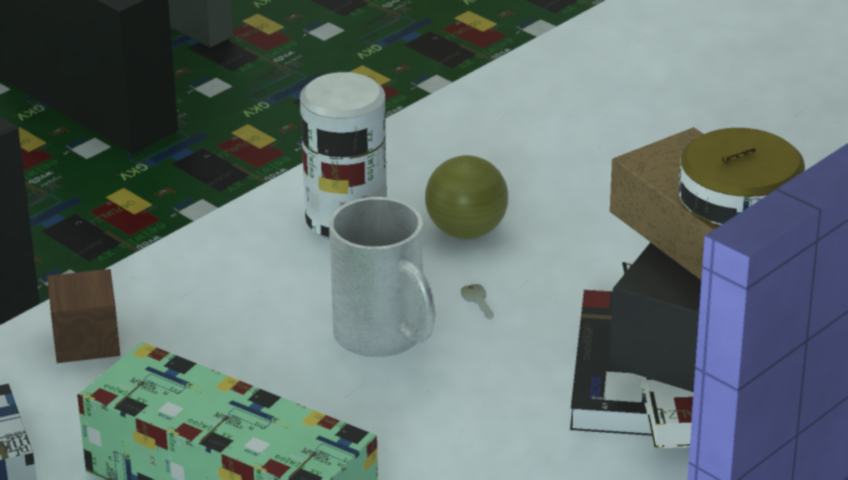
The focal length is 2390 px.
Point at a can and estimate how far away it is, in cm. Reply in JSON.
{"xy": [341, 144], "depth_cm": 184.8}
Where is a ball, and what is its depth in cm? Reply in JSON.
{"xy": [466, 197], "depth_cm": 186.2}
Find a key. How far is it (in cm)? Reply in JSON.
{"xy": [477, 297], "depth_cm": 183.5}
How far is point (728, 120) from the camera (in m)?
2.052
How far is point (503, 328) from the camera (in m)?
1.807
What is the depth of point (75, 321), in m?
1.757
